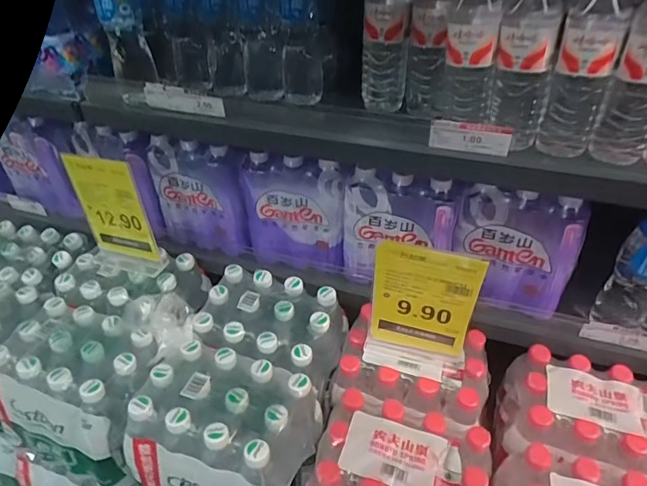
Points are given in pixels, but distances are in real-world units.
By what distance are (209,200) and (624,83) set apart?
0.638m

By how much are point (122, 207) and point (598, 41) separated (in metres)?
0.718

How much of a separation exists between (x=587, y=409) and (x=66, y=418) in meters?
0.764

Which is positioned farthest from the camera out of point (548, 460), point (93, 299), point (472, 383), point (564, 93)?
point (93, 299)

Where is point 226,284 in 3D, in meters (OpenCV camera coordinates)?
(-0.177, 0.075, 0.863)

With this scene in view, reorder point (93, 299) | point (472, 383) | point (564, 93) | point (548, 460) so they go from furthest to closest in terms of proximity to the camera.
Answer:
1. point (93, 299)
2. point (472, 383)
3. point (548, 460)
4. point (564, 93)

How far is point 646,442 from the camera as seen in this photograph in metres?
0.643

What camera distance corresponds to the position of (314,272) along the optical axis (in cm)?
86.6

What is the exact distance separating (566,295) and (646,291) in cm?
11.7

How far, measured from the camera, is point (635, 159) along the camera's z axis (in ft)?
1.870

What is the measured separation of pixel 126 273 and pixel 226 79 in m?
0.392

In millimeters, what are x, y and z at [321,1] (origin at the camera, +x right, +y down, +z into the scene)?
(-3, -340, 667)

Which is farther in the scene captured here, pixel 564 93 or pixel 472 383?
pixel 472 383

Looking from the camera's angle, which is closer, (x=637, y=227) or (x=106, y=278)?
(x=637, y=227)

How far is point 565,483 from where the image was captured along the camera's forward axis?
0.597 m

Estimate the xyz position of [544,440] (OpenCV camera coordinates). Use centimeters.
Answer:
(31.4, 28.0, 67.2)

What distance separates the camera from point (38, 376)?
0.714 m

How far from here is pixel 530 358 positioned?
75.3cm

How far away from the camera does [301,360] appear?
28.74 inches

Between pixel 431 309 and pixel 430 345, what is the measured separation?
0.259 feet

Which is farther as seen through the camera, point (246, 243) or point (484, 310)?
point (246, 243)

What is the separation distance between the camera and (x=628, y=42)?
0.505 m

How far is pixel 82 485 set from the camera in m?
0.814
